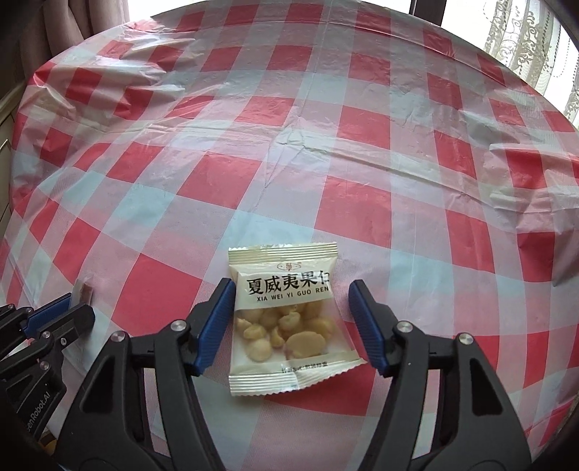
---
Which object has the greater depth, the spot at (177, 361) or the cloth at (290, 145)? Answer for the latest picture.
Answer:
the cloth at (290, 145)
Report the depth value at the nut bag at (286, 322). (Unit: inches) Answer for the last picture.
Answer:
4 inches
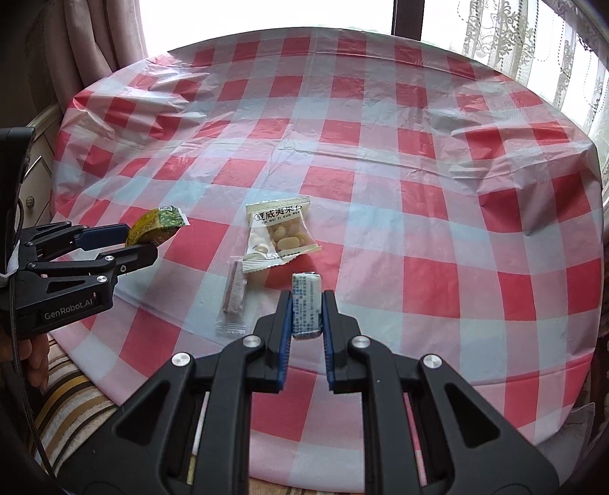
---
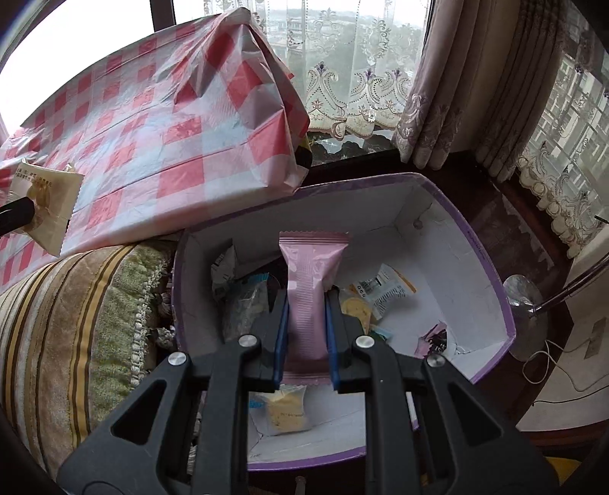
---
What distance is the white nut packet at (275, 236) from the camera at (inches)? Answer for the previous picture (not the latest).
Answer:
8 inches
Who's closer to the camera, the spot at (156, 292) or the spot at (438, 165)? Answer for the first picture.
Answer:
the spot at (156, 292)
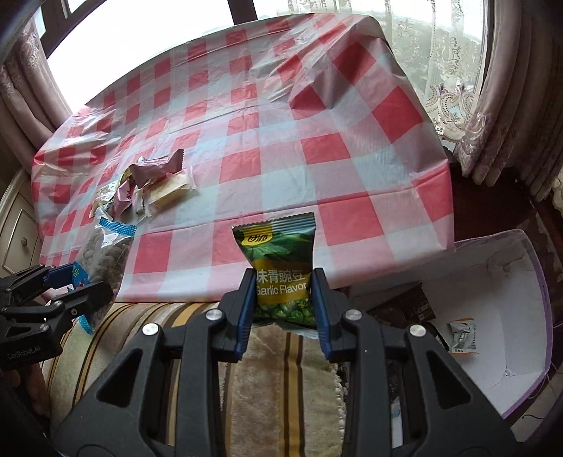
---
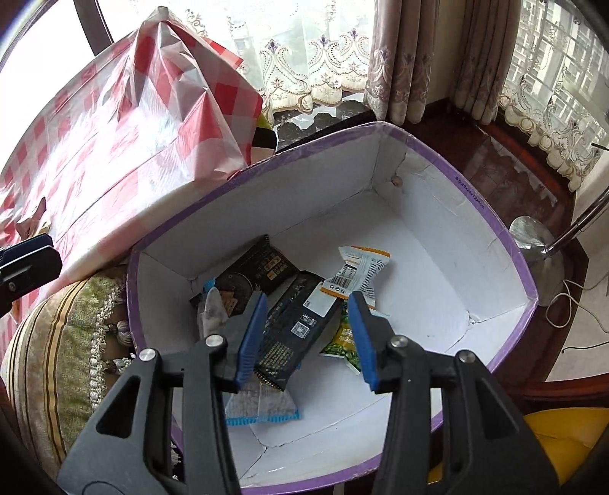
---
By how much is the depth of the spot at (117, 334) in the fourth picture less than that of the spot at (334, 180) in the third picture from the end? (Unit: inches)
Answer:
39 inches
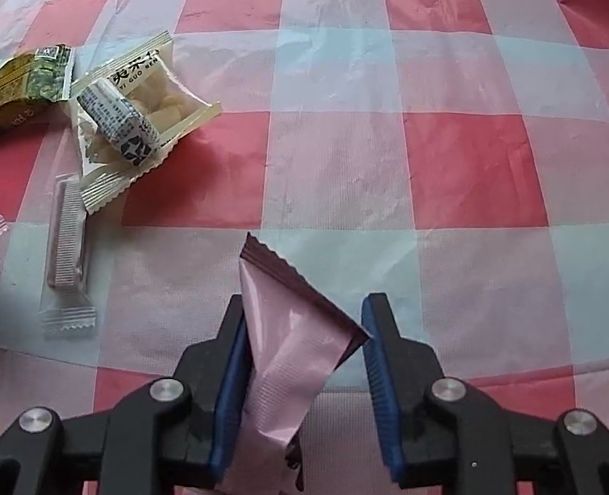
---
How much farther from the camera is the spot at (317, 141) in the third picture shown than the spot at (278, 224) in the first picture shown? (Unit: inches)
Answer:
38 inches
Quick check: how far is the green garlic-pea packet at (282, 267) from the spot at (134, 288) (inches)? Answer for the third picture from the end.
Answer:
8 inches
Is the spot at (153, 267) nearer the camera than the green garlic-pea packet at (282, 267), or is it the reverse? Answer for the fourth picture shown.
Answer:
the green garlic-pea packet at (282, 267)
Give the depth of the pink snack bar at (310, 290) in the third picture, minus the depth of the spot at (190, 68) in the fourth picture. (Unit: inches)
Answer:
-12 inches
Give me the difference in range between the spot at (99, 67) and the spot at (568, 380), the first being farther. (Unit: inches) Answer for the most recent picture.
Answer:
2 inches
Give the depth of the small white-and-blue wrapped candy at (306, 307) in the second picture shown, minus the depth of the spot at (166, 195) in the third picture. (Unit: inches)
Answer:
-4 inches
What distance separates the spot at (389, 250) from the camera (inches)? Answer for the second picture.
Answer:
8 inches
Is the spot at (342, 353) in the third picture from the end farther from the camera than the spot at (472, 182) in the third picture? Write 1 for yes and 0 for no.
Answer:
0
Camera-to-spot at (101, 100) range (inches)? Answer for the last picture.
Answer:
6 inches
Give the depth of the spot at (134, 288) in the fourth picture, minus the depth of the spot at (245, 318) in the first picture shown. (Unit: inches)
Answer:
4 inches
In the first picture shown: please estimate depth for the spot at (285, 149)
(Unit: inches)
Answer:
8 inches
